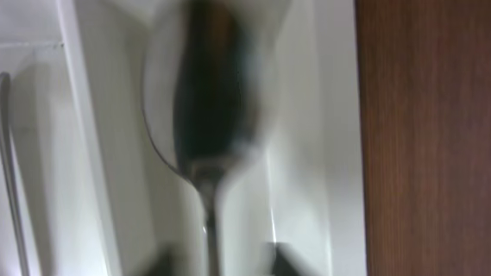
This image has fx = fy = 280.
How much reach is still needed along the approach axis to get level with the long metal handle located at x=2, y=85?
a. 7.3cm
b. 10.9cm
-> a
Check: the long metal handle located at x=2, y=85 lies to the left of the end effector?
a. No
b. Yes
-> b
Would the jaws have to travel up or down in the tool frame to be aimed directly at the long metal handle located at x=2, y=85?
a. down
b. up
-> b
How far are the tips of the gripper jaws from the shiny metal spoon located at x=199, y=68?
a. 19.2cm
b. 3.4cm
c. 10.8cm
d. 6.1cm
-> d
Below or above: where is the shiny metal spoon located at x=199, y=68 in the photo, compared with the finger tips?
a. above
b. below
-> a
